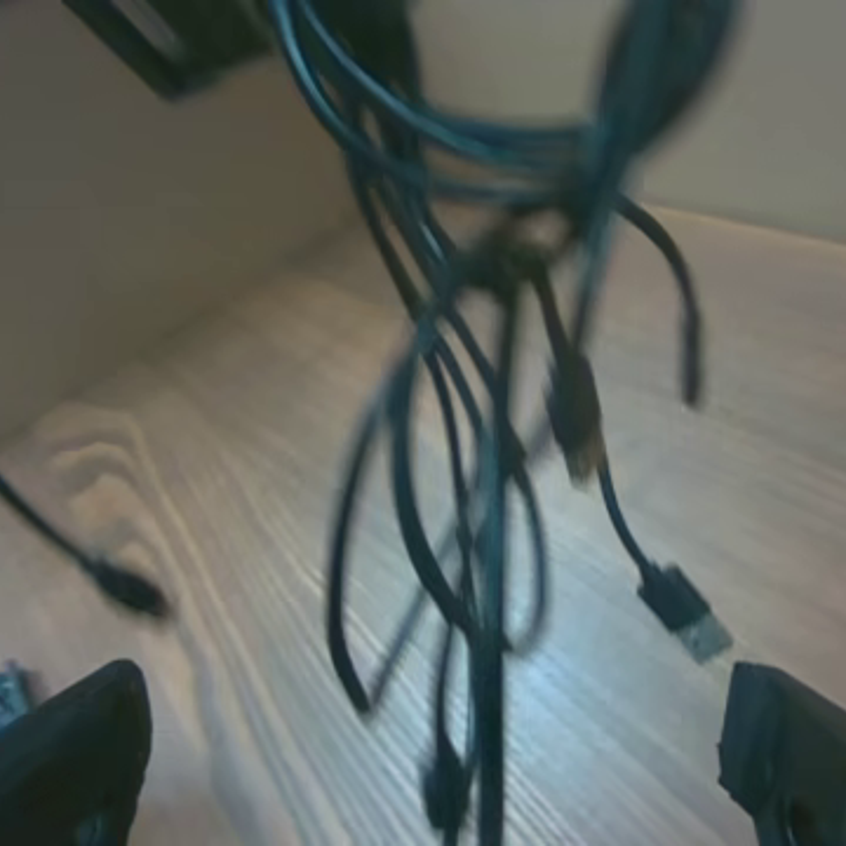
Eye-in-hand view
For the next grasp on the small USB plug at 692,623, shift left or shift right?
right
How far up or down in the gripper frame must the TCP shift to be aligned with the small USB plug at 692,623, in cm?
Move the gripper 22.3 centimeters down.
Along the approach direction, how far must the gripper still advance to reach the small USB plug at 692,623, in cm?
Close to 28.7 centimeters.
